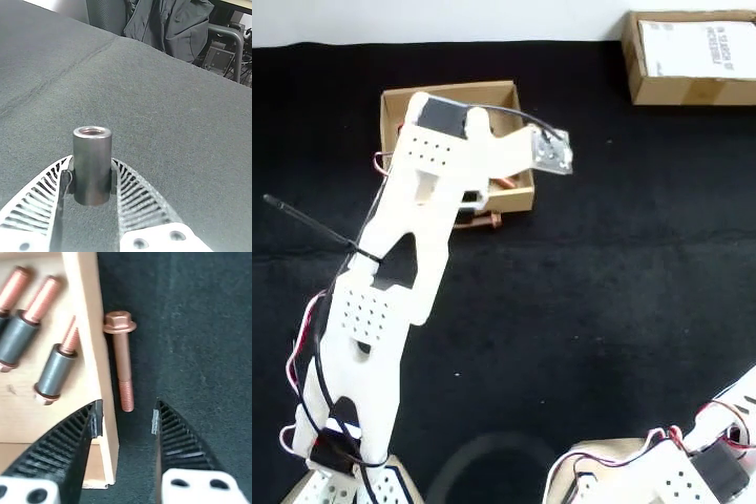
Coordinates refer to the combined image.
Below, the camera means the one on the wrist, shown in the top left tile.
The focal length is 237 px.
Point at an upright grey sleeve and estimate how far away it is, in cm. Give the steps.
Location: (92, 163)
Edge pixels: (90, 205), (91, 126)
Size in the image = √((91 - 90)² + (205 - 126)²) = 79 px
Actual size ≈ 4.1 cm
Distance from the camera = focal length × actual size / size in the image = 237 × 4.1 / 79 = 12.3 cm
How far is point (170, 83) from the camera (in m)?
0.383
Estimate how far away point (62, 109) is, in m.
0.322
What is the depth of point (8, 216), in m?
0.090
